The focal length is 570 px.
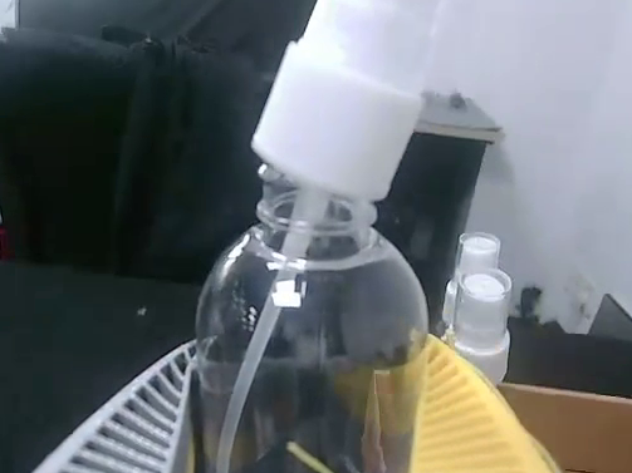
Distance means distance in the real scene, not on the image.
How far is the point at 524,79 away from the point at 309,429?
1676mm

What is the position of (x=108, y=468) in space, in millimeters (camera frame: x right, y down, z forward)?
(-32, 35, 86)

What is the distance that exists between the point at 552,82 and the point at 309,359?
66.06 inches

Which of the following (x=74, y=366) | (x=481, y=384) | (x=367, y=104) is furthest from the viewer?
(x=74, y=366)

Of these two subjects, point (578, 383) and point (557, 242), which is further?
point (557, 242)

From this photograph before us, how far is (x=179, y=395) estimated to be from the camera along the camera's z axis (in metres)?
0.10

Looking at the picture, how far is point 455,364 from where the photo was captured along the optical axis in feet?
0.36

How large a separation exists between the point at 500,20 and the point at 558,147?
38.1 centimetres

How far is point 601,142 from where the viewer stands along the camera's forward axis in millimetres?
1483

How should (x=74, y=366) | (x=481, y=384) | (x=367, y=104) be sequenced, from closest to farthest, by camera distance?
(x=367, y=104)
(x=481, y=384)
(x=74, y=366)

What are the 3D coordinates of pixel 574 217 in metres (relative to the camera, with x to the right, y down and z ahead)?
(0.711, -0.051, 1.600)

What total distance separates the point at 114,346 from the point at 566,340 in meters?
0.37

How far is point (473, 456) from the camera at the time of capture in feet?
0.30

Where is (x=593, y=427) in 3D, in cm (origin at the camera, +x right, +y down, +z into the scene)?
(15.9, 10.9, 33.1)

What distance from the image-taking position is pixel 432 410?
0.335 ft

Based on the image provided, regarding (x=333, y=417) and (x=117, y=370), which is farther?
(x=117, y=370)

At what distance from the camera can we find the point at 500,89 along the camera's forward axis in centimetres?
162.5

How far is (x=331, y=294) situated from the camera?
0.09 meters

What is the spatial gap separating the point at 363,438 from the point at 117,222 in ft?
1.72

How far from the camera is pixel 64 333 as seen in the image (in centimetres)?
41.5

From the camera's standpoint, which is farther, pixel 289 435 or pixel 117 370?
pixel 117 370

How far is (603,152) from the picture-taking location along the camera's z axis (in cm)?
146.4

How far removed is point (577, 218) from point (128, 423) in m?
1.67
